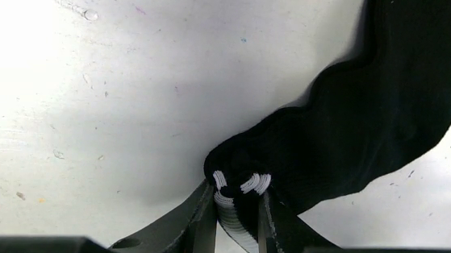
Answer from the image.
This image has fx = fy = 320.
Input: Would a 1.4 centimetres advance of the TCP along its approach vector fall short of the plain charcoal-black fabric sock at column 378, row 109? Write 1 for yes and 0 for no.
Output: 1
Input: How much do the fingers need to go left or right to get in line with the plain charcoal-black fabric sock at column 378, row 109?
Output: Estimate: 6.7 centimetres to the right.
